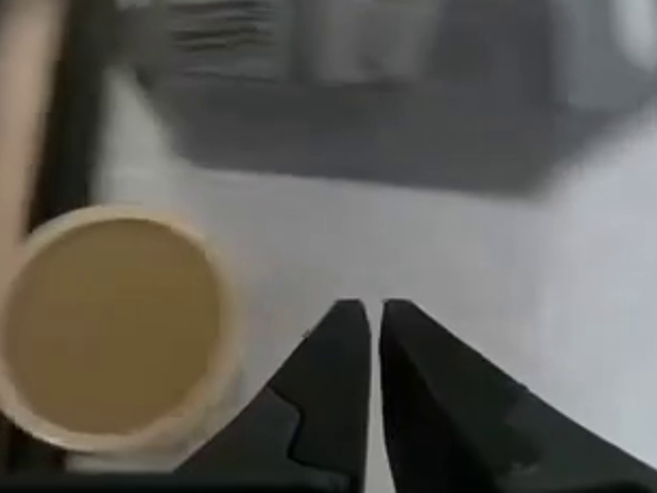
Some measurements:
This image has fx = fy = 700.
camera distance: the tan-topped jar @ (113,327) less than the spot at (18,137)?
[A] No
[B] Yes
B
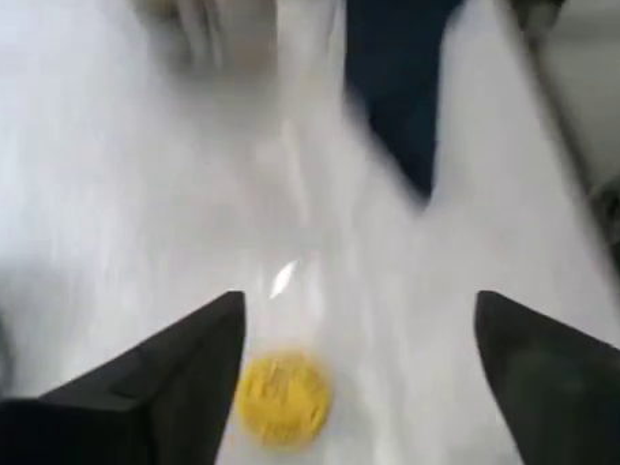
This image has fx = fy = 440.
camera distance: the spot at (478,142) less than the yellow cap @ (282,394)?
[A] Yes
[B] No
B
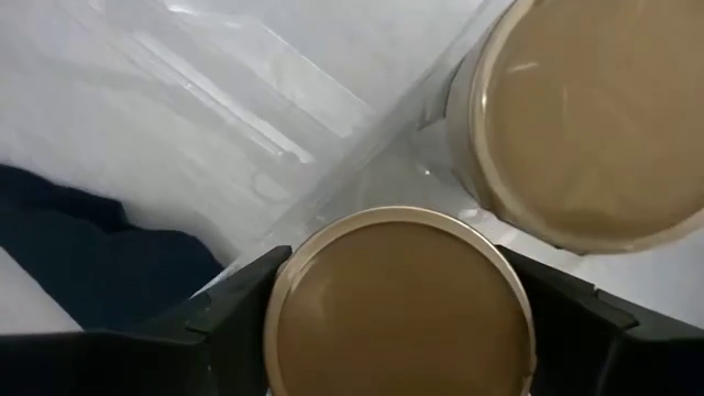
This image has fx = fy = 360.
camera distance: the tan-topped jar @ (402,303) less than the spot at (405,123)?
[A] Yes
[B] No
A
